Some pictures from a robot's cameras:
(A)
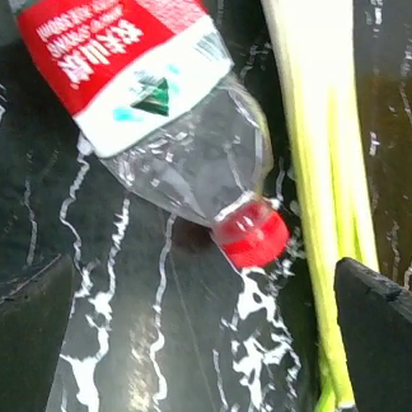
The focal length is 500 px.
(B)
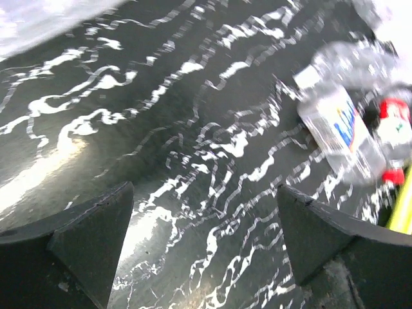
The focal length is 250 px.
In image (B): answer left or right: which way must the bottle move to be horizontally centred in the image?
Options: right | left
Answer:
left
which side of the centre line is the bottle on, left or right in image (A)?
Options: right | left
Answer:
left
